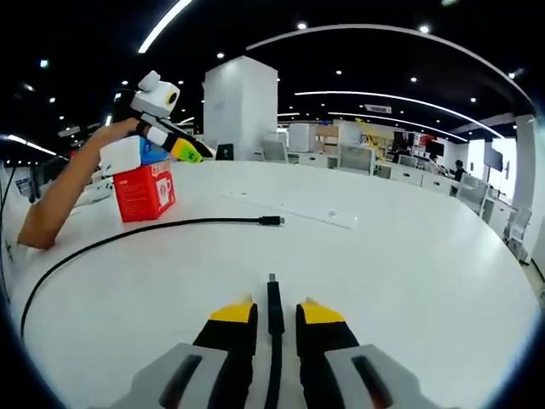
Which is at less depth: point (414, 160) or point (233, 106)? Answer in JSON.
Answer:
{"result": "point (233, 106)"}
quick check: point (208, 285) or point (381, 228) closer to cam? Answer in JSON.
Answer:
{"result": "point (208, 285)"}
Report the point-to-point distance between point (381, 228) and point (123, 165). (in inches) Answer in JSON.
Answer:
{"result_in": 16.3}
